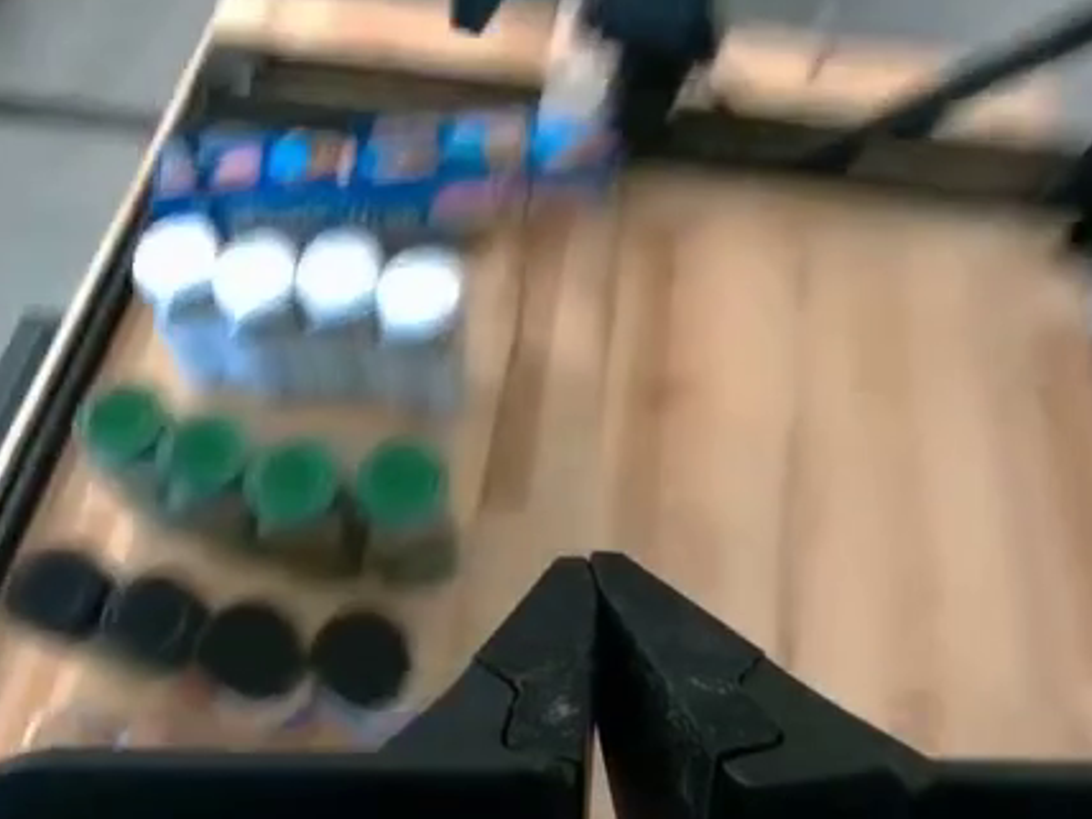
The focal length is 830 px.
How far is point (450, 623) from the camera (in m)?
0.507
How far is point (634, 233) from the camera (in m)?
0.660
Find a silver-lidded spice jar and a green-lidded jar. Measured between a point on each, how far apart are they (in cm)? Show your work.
Silver-lidded spice jar: pixel (417, 363), depth ~ 47.0 cm
Green-lidded jar: pixel (401, 488), depth ~ 38.6 cm
Difference across the image ~ 6.6 cm
Depth difference = 47.0 - 38.6 = 8.4 cm
Total distance = sqrt(difference across the image**2 + depth difference**2) = sqrt(6.6**2 + 8.4**2) = 10.7 cm
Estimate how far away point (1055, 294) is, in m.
0.644
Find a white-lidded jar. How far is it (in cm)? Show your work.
Location: (253, 279)
Opposite edges: (220, 312), (294, 312)
Size in pixels = 294 - 220 = 74 px
Real size ~ 4.1 cm
Distance = focal length * real size / size in pixels = 830 * 4.1 / 74 = 46.0 cm
